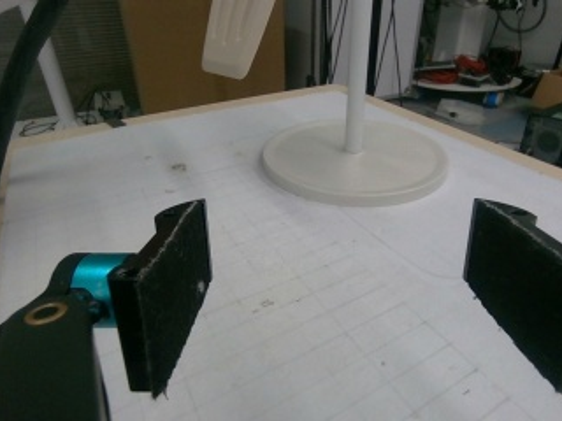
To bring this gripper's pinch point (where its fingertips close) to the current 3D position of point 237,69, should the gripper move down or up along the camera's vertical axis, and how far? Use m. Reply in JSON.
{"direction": "up", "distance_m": 0.105}

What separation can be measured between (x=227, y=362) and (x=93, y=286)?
6.37 inches

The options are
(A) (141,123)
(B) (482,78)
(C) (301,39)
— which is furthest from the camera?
(B) (482,78)

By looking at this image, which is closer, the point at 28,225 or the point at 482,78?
the point at 28,225

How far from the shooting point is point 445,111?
2.469m

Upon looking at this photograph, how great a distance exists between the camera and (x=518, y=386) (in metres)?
0.198

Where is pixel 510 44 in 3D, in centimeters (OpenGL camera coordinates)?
(181.1, 131.3, -290.9)

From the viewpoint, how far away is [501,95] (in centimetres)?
257.6

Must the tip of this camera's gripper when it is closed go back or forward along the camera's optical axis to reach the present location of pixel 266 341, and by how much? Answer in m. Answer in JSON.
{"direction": "forward", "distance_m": 0.119}

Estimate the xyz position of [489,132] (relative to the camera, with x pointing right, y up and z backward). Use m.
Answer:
(1.235, 0.464, -2.197)

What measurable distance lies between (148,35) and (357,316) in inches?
62.37

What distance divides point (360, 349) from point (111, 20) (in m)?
2.530

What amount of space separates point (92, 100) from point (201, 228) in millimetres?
2434

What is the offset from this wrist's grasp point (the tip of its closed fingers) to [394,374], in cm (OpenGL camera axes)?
(4.9, -8.4, -9.6)

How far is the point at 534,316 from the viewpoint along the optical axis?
0.251 ft

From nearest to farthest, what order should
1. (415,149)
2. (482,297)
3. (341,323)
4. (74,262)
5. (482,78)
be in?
1. (74,262)
2. (482,297)
3. (341,323)
4. (415,149)
5. (482,78)

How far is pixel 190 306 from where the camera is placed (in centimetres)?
9.0

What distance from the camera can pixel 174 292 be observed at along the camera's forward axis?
0.081 meters

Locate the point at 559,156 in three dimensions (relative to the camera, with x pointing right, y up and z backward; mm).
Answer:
(1051, 202, -1382)

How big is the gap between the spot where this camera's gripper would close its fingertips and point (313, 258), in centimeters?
18.6

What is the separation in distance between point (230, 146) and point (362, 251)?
253 mm

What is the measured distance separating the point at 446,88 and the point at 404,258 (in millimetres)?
2582

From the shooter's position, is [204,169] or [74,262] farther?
[204,169]

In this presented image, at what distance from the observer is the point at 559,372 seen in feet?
0.228

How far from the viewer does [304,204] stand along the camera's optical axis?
36.3 cm

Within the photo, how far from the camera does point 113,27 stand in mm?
2242

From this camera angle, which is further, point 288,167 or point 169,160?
point 169,160
